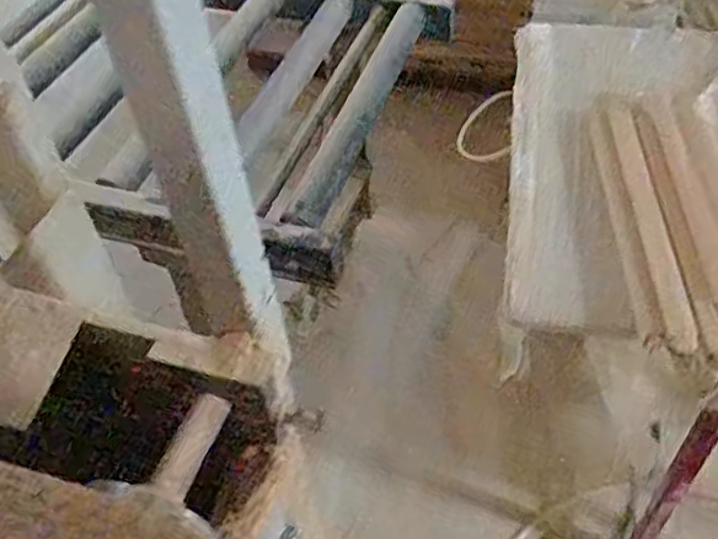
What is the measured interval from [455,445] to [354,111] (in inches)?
33.70

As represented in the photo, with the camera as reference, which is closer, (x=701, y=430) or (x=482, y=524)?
(x=701, y=430)

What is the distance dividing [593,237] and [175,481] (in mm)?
570

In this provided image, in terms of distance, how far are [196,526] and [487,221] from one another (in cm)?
158.2

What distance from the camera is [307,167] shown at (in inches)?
75.57

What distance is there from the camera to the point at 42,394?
28.06 inches

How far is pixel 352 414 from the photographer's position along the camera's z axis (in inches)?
65.74

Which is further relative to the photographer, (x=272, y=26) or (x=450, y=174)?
(x=450, y=174)

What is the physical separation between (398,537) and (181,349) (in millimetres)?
964

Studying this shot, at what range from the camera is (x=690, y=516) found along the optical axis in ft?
4.861

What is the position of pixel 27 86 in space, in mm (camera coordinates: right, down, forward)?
(-310, -173, 692)

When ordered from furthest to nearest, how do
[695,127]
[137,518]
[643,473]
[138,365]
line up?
[643,473] → [695,127] → [138,365] → [137,518]

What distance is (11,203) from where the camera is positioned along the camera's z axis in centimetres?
70.6

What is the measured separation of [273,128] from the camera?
1.928 m

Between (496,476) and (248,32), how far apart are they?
1.175 m

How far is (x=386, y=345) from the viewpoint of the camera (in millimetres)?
1800

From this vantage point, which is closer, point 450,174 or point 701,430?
point 701,430

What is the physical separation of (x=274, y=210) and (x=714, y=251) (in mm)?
1245

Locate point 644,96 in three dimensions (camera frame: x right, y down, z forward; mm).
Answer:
(447, -271, 1095)

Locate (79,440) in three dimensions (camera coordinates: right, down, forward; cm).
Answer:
(-26.2, 16.0, 69.7)

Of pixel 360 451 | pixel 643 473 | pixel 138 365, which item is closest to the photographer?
pixel 138 365

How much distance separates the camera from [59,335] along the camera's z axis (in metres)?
0.736

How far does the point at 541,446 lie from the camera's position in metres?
1.590
